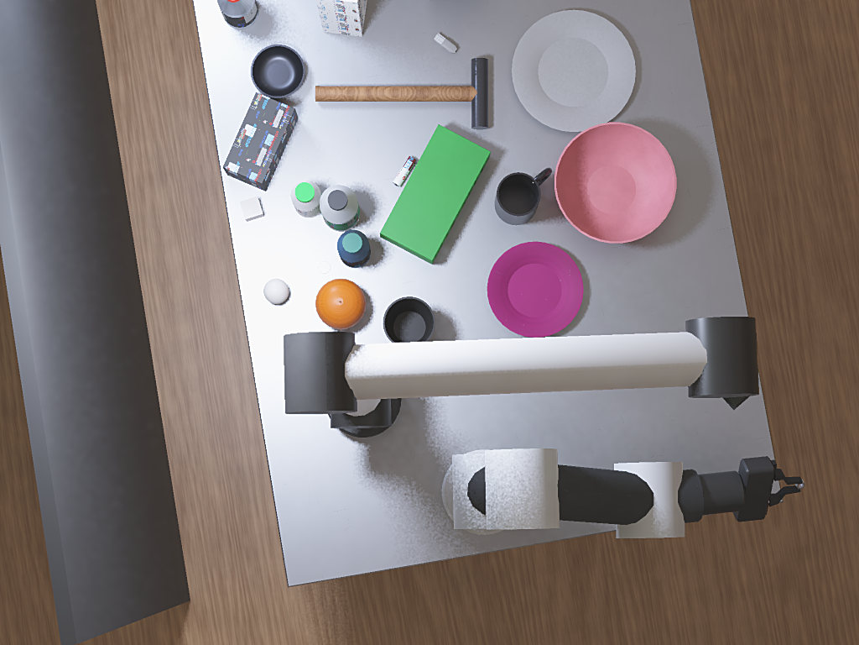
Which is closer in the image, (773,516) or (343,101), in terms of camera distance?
(343,101)

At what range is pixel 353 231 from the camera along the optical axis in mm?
3101

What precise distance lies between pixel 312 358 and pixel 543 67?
0.904 m

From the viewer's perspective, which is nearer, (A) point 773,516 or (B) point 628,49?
(B) point 628,49

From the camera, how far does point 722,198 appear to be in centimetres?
319.5

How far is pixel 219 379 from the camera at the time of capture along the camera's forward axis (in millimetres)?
3811

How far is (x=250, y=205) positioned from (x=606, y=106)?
584mm

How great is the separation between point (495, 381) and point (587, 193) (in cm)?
73.2

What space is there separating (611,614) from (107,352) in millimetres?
1120

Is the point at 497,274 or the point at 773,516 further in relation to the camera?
the point at 773,516

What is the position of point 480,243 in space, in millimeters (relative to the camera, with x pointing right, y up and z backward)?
(80, 124, -3188)

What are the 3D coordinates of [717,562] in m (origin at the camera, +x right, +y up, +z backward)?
(0.540, -0.449, -3.780)

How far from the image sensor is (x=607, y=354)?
2549 mm

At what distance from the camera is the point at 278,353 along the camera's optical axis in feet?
10.405

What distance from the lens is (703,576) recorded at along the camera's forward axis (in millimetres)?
3778

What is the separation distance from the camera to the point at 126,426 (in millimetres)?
3316

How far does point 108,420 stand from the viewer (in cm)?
313.4
